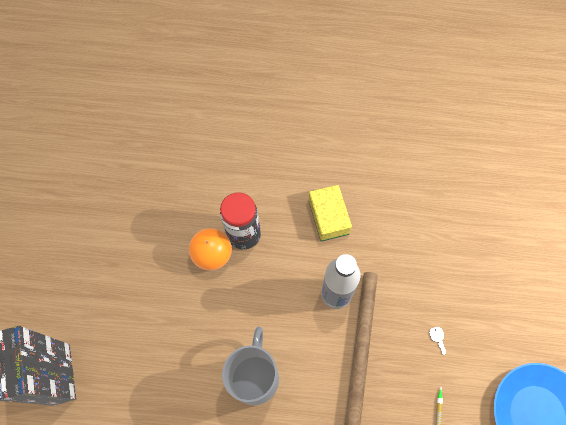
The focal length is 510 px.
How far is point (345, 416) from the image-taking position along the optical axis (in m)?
0.80

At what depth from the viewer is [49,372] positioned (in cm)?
74.9

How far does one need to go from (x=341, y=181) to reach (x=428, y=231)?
7.39 inches

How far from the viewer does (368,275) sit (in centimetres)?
86.3

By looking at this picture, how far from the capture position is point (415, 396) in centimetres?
80.7

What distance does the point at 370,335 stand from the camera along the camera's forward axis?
0.83 m

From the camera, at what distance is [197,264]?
2.823 feet

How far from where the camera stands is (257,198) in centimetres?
95.2

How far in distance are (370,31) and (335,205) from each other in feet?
1.46

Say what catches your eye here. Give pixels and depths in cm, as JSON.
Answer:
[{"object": "pen", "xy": [438, 423], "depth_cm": 78.2}, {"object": "bottle", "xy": [340, 281], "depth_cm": 73.9}, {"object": "mug", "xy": [251, 373], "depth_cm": 82.3}]

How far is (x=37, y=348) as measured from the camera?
73.3 centimetres

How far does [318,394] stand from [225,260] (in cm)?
26.9

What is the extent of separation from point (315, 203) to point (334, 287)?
196 millimetres

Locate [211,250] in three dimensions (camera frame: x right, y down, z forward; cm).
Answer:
(-11.8, 6.3, 84.4)

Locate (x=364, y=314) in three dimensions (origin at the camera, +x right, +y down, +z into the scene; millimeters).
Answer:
(137, 171, 836)
